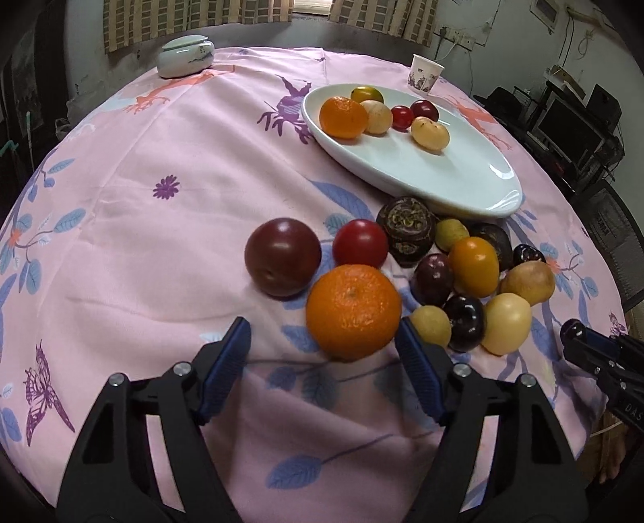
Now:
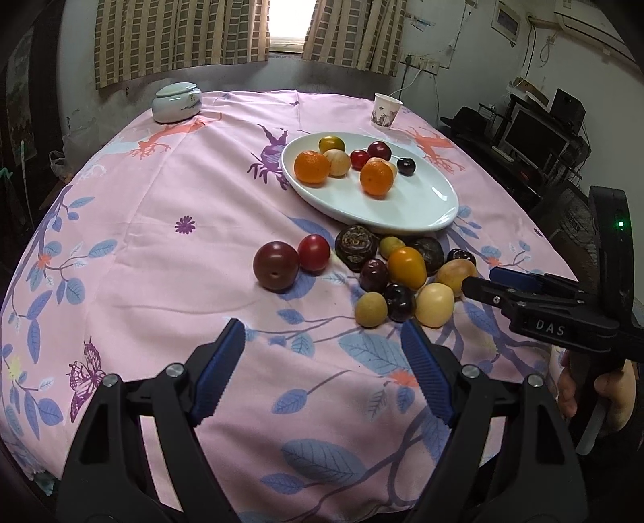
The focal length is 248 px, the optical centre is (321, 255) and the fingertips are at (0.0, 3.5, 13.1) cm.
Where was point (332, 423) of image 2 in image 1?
[356, 504]
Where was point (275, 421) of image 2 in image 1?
[271, 498]
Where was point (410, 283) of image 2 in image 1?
[482, 294]
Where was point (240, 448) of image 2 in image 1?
out of view
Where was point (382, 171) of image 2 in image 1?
[435, 131]
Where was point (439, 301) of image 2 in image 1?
[515, 320]
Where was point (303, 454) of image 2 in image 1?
out of view
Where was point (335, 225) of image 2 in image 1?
[375, 196]
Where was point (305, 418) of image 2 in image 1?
[315, 496]
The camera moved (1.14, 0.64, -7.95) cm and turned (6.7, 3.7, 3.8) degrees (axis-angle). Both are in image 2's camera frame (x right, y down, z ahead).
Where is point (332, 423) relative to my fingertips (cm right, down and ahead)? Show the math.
In image 1: (356, 504)
Lens distortion: too large to triangulate
Estimated depth ≈ 13.4 cm
Right of the camera ≈ 0.7 cm
Down from the camera ≈ 10.9 cm
From the fingertips = (right, down, depth) - fingertips = (0.7, 10.9, 13.4) - (0.0, 3.5, 13.1) = (0.7, 7.4, 0.3) cm
Between the fingers? no
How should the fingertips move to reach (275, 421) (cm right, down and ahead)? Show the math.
In image 1: (271, 498)
Lens distortion: too large to triangulate
Estimated depth ≈ 13.1 cm
Right of the camera ≈ -3.0 cm
Down from the camera ≈ 10.7 cm
From the fingertips = (right, down, depth) - fingertips = (-3.0, 10.7, 13.1) - (0.0, 3.5, 13.1) = (-3.0, 7.2, 0.0) cm
Between the fingers? no
